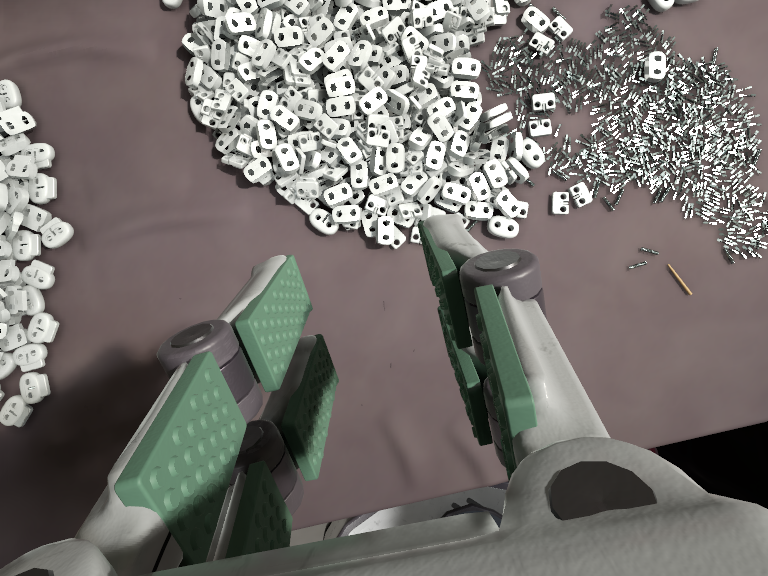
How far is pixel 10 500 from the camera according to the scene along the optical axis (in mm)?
303

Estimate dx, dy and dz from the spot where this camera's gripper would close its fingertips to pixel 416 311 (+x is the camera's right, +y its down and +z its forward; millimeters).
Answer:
(26, 3, 175)

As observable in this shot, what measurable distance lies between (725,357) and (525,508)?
1.141 feet

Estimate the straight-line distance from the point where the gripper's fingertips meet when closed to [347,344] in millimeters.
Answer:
179

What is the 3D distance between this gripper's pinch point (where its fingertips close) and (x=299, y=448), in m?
0.039

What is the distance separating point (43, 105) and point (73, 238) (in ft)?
0.334

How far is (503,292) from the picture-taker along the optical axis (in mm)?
76

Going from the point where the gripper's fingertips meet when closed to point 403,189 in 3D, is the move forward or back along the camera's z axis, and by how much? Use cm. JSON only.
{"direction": "forward", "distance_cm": 16.6}

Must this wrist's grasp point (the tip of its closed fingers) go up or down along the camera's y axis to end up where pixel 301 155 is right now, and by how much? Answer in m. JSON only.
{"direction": "up", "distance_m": 0.104}

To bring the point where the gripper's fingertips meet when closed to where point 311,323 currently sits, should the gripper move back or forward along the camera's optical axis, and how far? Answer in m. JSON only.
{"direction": "forward", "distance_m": 0.176}

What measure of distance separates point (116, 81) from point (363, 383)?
0.937 feet

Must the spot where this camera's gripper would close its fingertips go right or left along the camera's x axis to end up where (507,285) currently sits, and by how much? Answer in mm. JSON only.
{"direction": "right", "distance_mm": 26}

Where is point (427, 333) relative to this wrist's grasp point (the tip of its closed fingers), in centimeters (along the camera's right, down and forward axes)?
(3.4, 1.9, 17.5)

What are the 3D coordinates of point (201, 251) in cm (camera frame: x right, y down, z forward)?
(-13.2, -2.6, 30.8)

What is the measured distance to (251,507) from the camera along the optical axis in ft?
0.281

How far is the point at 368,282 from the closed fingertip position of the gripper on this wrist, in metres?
0.178

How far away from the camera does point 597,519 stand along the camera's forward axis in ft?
0.109

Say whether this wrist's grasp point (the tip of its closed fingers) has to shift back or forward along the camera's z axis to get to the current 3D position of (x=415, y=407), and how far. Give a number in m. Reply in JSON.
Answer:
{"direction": "forward", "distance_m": 0.173}

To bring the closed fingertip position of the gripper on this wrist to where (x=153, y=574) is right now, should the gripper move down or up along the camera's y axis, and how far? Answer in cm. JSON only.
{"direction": "down", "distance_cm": 1.7}

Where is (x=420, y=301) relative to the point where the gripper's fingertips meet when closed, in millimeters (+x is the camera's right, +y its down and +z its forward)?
(29, -4, 176)
